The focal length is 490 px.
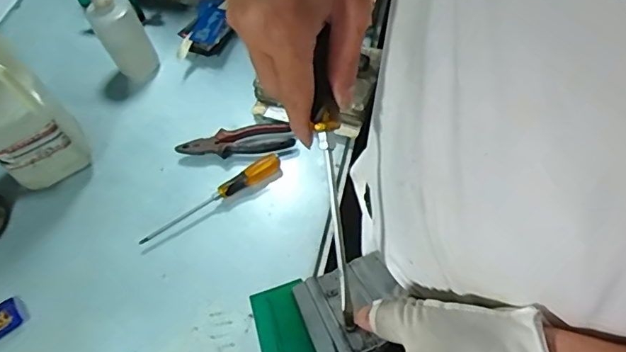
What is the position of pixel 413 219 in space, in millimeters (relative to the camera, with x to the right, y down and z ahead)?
(67, 29, 324)

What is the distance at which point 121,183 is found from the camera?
83.8 centimetres

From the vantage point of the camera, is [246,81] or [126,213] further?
[246,81]

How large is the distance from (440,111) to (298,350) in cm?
20.1

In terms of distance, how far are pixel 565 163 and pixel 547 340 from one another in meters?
0.126

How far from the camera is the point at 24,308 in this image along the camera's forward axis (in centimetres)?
75.0

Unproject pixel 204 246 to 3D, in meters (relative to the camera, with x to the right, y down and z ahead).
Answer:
(-0.166, 0.108, 0.775)

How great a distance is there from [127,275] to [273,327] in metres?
0.440

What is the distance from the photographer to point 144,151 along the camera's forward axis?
864 millimetres

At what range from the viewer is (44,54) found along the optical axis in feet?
3.365

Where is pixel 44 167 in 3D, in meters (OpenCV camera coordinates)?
(-0.417, -0.014, 0.802)

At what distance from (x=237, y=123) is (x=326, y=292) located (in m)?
0.522

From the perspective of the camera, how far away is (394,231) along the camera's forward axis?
0.359 meters

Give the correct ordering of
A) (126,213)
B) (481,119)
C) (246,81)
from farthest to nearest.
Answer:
(246,81) > (126,213) > (481,119)

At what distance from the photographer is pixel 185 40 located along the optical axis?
0.923 m

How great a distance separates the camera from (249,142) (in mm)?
832

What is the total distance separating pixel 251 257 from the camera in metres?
0.756

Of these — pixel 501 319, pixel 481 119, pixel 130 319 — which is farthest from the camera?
pixel 130 319

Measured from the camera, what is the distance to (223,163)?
0.833 meters

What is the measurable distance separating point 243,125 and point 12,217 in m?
0.393

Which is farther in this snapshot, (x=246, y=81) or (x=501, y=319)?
(x=246, y=81)

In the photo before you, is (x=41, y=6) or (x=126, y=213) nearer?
(x=126, y=213)

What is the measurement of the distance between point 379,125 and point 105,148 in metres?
0.656
